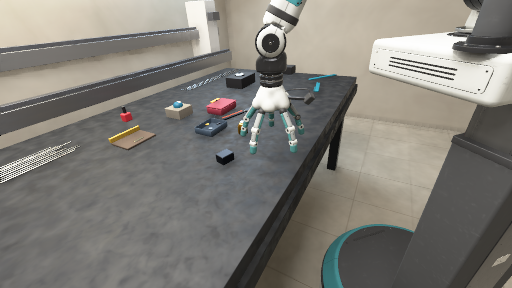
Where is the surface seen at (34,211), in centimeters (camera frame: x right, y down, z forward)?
(-57.2, 17.4, 59.6)

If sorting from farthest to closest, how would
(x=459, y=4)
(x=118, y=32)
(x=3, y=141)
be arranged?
(x=459, y=4) > (x=118, y=32) > (x=3, y=141)

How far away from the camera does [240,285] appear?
0.458 meters

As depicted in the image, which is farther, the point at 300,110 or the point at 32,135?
the point at 32,135

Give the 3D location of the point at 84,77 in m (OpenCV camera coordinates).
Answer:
(-1.282, -0.497, 1.724)

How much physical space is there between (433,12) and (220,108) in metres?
2.237

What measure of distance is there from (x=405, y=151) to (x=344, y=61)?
3.806ft

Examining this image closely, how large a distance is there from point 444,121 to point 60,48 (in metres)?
3.178

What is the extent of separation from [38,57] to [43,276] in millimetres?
1103

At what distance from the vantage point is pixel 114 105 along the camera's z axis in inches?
77.21

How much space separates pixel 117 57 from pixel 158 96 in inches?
33.21

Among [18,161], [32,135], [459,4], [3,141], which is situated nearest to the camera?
[18,161]

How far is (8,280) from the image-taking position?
43.7cm

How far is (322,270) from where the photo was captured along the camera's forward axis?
993 millimetres

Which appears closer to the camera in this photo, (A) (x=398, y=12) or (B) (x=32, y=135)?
(B) (x=32, y=135)

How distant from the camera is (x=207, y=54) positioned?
1.900m

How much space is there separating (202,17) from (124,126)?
1.245 metres

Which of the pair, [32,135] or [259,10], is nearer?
[32,135]

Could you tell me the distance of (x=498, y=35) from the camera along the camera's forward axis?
33.8cm

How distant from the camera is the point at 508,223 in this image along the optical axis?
472mm

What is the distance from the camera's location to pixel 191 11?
1.872 meters

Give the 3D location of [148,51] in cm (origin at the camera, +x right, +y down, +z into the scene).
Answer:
(-99.5, -85.7, 213.6)

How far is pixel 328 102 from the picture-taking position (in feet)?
3.889
